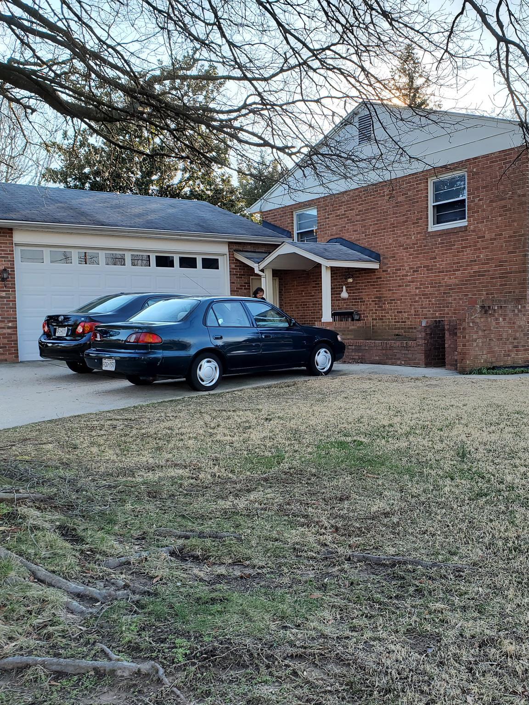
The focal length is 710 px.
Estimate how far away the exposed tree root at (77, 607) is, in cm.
330.0
